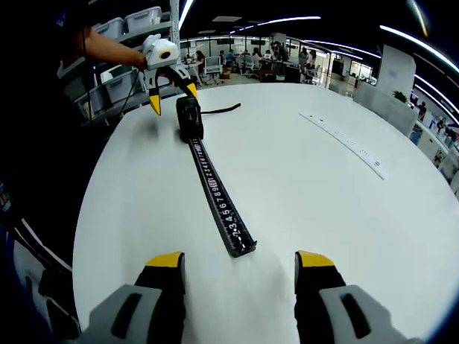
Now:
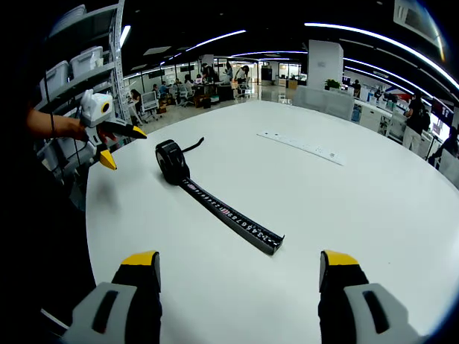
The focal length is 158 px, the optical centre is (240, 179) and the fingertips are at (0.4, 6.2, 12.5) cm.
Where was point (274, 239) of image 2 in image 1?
[244, 239]
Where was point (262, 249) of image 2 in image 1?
[227, 245]
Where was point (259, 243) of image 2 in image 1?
[225, 236]
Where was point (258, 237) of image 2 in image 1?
[229, 228]
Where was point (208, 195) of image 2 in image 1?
[207, 160]
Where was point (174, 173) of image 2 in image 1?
[186, 130]
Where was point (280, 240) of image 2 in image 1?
[252, 244]
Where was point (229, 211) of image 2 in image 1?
[216, 185]
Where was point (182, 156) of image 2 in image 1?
[197, 114]
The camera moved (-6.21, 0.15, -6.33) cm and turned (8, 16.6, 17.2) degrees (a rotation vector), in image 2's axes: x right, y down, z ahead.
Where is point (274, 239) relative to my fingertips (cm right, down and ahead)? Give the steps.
In image 1: (244, 239)
Lens distortion: small
Corrected for the turn = (244, 239) rotated by (-8, -16.6, -17.2) degrees = (220, 270)
Parallax in x = 220 − 274 = -54 px
Pixels from centre = 220 − 240 = -20 px
Depth = (focal length × move right − pixels from centre × move ahead) / parallax = (158 × (-6.21) − (-20) × (-6.33)) / (-54) = (-981.18 − 126.6) / (-54) = -1107.78 / (-54) = 20.5 cm
Right of the camera ≈ 4.6 cm
Down from the camera ≈ 8.4 cm
Offset = (right, down, depth) − fingertips = (4.6, 8.4, 20.5) − (0.4, 6.2, 12.5) = (4.2, 2.2, 8.0) cm
Would the fingertips close on that exact spot? no
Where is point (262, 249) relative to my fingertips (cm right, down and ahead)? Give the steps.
In image 1: (227, 245)
Lens distortion: small
Corrected for the turn = (227, 245) rotated by (-8, -16.6, -17.2) degrees = (203, 285)
Parallax in x = 203 − 262 = -59 px
Pixels from centre = 203 − 240 = -37 px
Depth = (focal length × move right − pixels from centre × move ahead) / parallax = (158 × (-6.21) − (-37) × (-6.33)) / (-59) = (-981.18 − 234.21) / (-59) = -1215.39 / (-59) = 20.6 cm
Right of the camera ≈ 3.1 cm
Down from the camera ≈ 9.9 cm
Offset = (right, down, depth) − fingertips = (3.1, 9.9, 20.6) − (0.4, 6.2, 12.5) = (2.7, 3.7, 8.1) cm
Would the fingertips close on that exact spot? no
